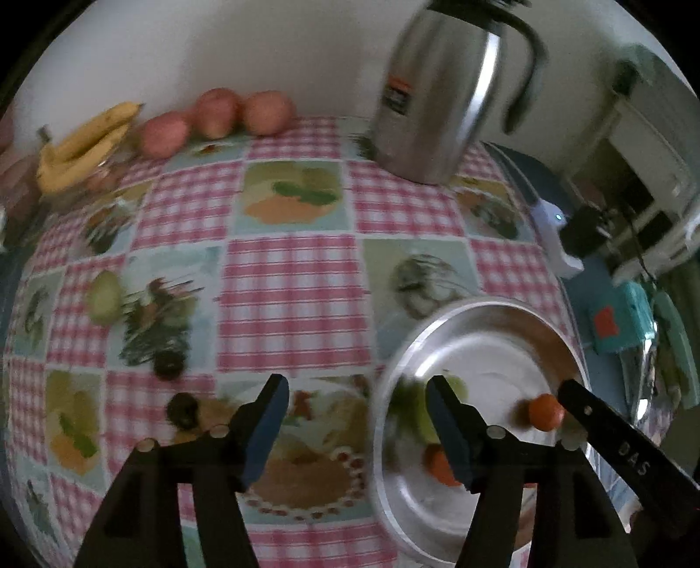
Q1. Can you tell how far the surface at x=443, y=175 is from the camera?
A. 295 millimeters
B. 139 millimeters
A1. A

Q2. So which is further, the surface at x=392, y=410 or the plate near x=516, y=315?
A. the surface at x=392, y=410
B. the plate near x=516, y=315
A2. B

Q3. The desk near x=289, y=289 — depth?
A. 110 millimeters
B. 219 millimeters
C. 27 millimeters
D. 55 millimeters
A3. B

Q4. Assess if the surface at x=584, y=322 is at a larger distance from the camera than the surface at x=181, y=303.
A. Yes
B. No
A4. A

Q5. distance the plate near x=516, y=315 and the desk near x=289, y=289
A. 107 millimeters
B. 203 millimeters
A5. B

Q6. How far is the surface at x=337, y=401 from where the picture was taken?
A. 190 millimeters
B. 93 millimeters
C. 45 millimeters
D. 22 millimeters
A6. A

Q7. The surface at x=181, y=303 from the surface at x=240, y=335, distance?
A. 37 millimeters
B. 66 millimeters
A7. B

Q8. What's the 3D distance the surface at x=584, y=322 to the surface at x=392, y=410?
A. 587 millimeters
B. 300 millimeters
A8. B

